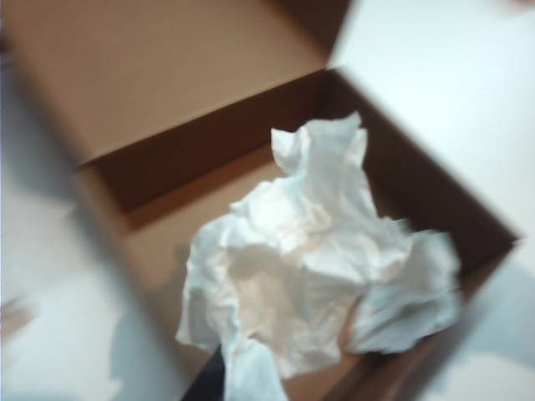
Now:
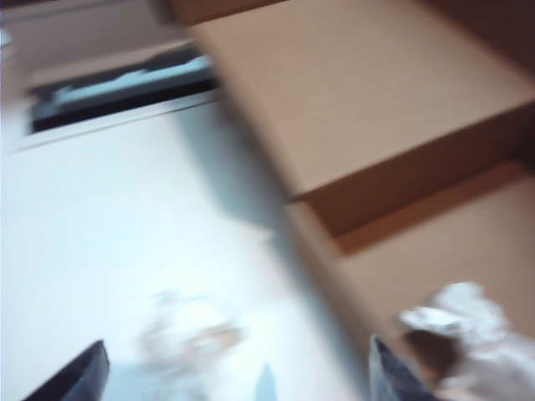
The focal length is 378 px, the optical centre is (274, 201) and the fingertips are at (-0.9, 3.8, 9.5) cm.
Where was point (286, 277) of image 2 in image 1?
[87, 249]
